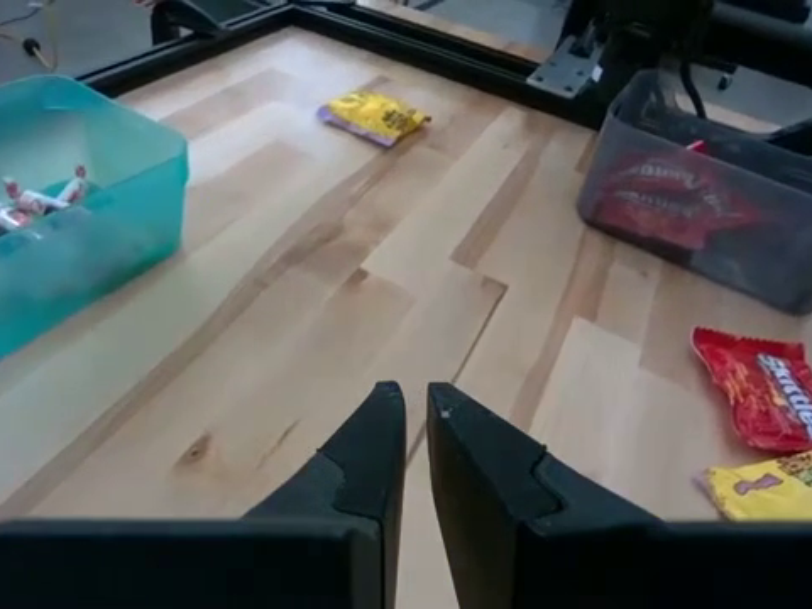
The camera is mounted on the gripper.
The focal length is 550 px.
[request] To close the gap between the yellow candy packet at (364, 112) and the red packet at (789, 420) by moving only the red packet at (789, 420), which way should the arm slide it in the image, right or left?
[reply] Left.
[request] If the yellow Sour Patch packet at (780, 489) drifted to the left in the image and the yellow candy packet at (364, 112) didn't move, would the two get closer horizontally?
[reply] Yes.
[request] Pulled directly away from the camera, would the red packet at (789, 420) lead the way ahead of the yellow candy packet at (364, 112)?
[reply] No.
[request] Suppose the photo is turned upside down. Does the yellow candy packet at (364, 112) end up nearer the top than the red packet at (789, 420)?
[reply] No.
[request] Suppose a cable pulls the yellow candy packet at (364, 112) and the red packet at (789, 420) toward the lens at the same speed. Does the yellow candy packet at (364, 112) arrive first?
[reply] No.
